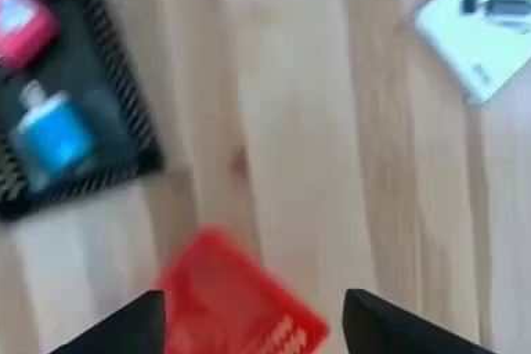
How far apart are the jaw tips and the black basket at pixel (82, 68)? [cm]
Roughly 27.1 centimetres

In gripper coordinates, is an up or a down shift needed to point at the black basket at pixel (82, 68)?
Up

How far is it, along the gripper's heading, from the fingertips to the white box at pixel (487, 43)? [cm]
Roughly 28.8 centimetres

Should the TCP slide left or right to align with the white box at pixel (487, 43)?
Right

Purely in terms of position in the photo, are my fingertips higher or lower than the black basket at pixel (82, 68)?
Lower

